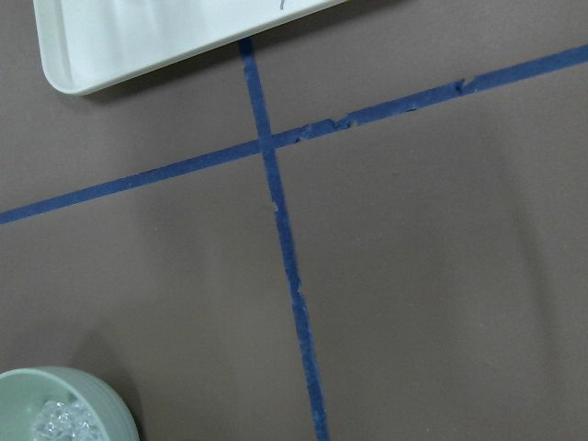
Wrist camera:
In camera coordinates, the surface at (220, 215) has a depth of 31 centimeters.
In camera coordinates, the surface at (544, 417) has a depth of 25 centimeters.
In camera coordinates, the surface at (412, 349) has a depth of 27 centimeters.
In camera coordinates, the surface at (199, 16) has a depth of 31 centimeters.
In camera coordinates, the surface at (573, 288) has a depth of 24 centimeters.
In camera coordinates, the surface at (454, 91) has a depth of 26 centimeters.
